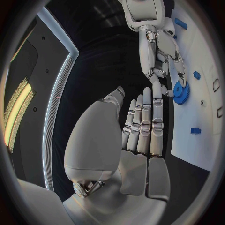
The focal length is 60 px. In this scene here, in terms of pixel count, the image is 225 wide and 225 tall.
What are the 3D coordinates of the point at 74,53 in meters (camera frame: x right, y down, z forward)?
(-1.010, -1.213, 1.172)

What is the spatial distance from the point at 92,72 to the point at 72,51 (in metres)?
1.159

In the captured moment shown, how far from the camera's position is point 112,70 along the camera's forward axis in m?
0.688

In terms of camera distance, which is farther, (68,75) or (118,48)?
(68,75)

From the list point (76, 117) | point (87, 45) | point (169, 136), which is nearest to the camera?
point (169, 136)

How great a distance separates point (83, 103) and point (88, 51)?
3.188ft

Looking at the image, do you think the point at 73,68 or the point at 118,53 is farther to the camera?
the point at 73,68

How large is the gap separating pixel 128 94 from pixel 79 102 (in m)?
0.628

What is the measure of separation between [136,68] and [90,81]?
594mm

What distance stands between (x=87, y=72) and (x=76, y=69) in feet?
1.393

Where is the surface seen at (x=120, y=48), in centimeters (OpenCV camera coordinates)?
(9.9, -71.6, 71.8)

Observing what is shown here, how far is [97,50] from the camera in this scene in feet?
2.938

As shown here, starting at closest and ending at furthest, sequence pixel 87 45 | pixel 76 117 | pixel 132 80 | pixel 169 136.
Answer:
1. pixel 169 136
2. pixel 132 80
3. pixel 76 117
4. pixel 87 45

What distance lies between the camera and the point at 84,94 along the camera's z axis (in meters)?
0.775

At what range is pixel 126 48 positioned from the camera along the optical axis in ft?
2.260

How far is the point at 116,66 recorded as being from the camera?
0.676m

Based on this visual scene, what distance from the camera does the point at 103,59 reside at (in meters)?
0.782

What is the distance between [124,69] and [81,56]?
108.3cm

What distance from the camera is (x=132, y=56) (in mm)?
629

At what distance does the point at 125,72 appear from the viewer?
2.035 feet

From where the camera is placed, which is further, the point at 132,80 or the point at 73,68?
the point at 73,68

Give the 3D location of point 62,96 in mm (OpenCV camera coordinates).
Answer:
(-1039, -266, 1029)

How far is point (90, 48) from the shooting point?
1009 mm
